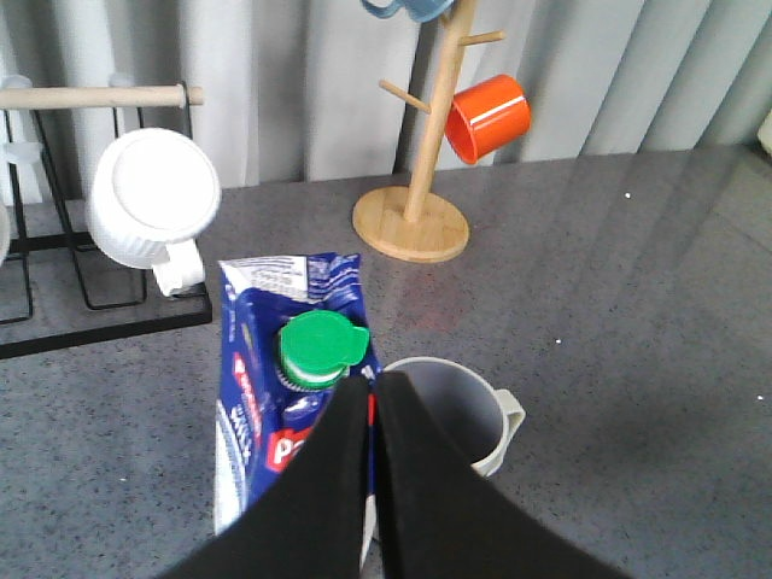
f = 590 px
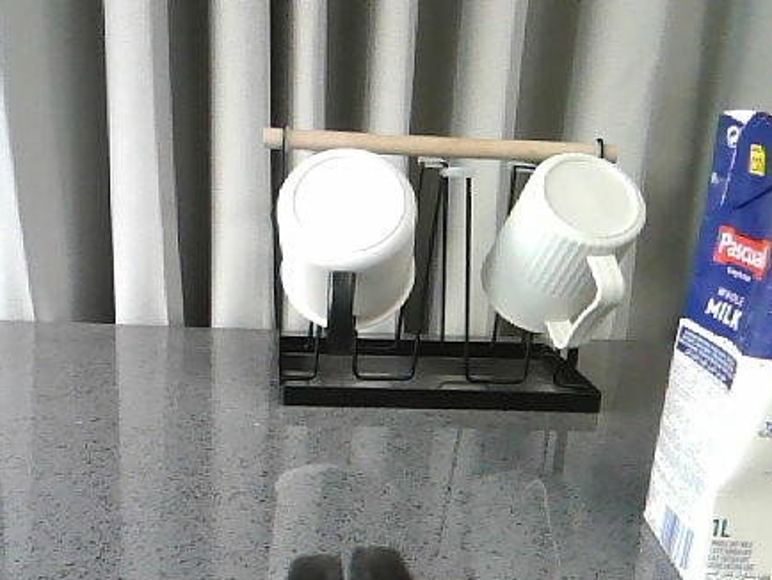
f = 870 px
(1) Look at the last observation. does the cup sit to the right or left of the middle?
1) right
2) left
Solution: 1
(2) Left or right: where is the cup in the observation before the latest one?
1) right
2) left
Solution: 2
